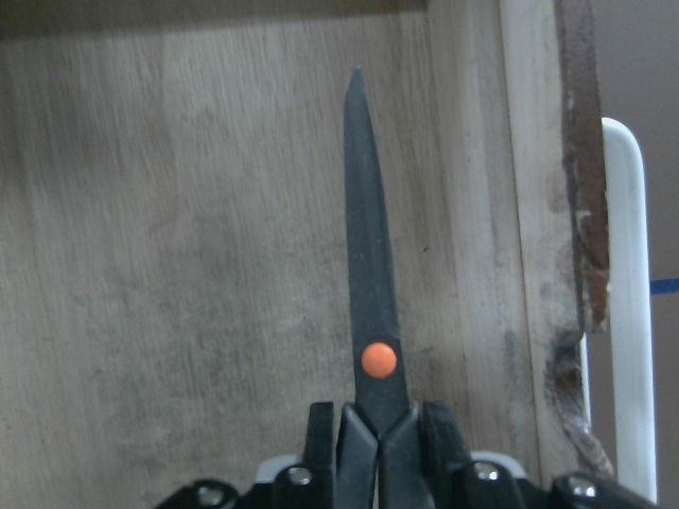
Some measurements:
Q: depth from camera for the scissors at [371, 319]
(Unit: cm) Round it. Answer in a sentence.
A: The scissors at [371, 319] has a depth from the camera of 14 cm.
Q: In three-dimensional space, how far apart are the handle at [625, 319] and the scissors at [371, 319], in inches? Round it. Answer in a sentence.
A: In the real scene, the handle at [625, 319] and the scissors at [371, 319] are separated by 4 in, point to point.
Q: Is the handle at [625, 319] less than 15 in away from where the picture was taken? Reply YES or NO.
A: YES
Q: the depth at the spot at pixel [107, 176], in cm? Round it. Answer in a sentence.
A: The estimated depth of the spot at pixel [107, 176] from the camera is 18 cm.
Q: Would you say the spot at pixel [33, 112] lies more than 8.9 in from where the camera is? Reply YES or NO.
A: NO
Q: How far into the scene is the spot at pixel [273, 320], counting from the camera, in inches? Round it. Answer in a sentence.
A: From the viewpoint of this photo, the spot at pixel [273, 320] is 8 in away.
